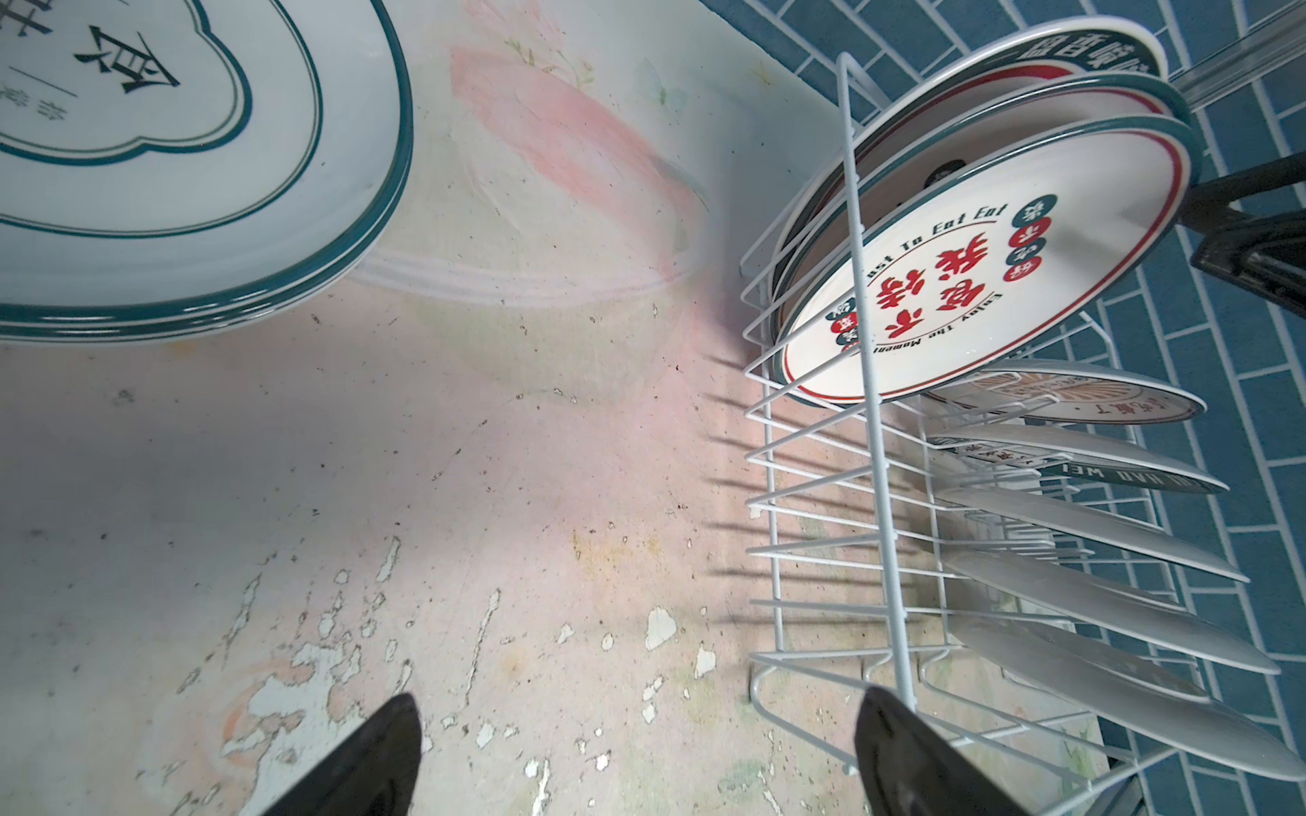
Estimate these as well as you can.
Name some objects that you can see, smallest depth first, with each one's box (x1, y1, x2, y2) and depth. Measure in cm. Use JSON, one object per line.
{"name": "white plate", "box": [0, 0, 412, 342], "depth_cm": 15.5}
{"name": "white plate", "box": [776, 16, 1168, 256], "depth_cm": 19.0}
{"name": "white plate", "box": [777, 73, 1192, 292], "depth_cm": 21.0}
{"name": "white plate", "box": [775, 116, 1199, 404], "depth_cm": 24.5}
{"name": "white plate", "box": [928, 359, 1206, 424], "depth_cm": 26.2}

